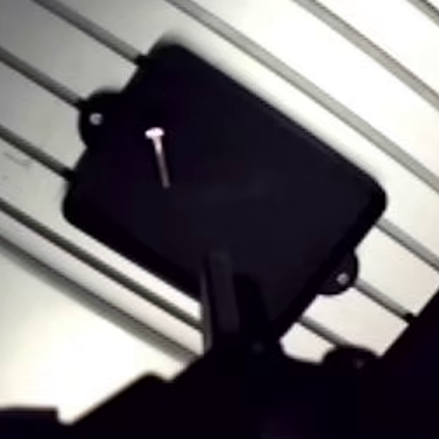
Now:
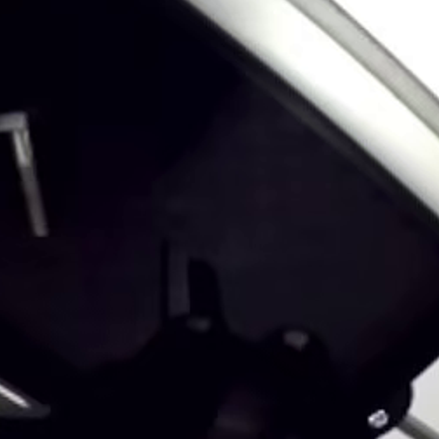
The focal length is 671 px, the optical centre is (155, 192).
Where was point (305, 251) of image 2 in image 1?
[292, 187]
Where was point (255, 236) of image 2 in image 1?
[267, 181]
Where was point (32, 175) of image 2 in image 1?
[162, 157]
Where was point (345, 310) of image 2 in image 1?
[316, 217]
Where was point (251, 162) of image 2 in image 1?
[262, 146]
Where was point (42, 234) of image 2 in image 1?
[167, 186]
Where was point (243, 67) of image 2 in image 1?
[254, 102]
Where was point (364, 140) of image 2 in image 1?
[314, 131]
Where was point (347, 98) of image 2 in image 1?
[303, 112]
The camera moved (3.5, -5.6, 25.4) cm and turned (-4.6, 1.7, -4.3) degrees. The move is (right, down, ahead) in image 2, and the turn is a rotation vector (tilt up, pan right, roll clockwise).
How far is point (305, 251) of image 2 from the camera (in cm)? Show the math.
Same point in image 1: (292, 187)
Lens distortion: small
Without the rotation = (292, 187) rotated by (4.6, -1.7, 4.3) degrees = (274, 143)
Shift in y = 143 - 251 = -108 px
Pixels from centre = 143 - 192 = -49 px
Depth = (focal length * move down - pixels from centre * move ahead) / shift = (671 * (-5.6) - (-49) * 25.4) / (-108) = (-3757.6 - (-1244.6)) / (-108) = -2513 / (-108) = 23.3 cm
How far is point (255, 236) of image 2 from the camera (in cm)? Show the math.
Same point in image 1: (267, 181)
Lens distortion: small
Without the rotation = (267, 181) rotated by (4.6, -1.7, 4.3) degrees = (250, 135)
Shift in y = 135 - 236 = -101 px
Pixels from centre = 135 - 192 = -57 px
Depth = (focal length * move down - pixels from centre * move ahead) / shift = (671 * (-5.6) - (-57) * 25.4) / (-101) = (-3757.6 - (-1447.8)) / (-101) = -2309.8 / (-101) = 22.9 cm
